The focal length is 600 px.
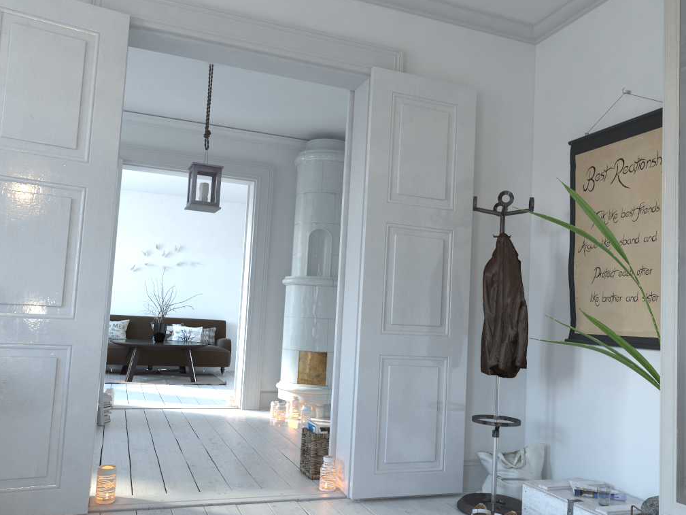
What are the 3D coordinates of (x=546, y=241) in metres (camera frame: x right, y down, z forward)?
(1.21, -0.09, 3.59)

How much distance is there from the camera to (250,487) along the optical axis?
3300 mm

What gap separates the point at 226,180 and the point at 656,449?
15.5 feet

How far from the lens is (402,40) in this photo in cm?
352

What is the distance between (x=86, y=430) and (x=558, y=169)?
9.44 feet

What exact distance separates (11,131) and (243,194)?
22.4 ft

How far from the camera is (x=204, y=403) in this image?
248 inches

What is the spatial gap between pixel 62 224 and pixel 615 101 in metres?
2.81

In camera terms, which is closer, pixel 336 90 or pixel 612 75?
pixel 612 75

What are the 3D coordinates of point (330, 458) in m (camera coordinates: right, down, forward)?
(-0.07, 1.10, 3.29)

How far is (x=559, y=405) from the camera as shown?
3357 millimetres

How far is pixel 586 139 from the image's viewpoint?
330 cm

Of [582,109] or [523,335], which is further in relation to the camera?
[582,109]

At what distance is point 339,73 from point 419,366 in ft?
5.54

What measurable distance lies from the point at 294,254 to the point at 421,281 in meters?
2.84

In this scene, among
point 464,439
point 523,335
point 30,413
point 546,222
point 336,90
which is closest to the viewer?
point 30,413

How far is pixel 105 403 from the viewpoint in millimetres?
4946

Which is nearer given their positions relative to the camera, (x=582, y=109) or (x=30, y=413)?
(x=30, y=413)

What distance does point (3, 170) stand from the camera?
8.57 ft

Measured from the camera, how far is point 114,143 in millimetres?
2845

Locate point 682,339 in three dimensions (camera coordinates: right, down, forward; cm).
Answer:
(247, 59, 437)

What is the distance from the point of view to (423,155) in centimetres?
342

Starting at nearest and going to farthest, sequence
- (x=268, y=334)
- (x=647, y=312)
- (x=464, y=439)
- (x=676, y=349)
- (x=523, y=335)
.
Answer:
1. (x=676, y=349)
2. (x=647, y=312)
3. (x=523, y=335)
4. (x=464, y=439)
5. (x=268, y=334)
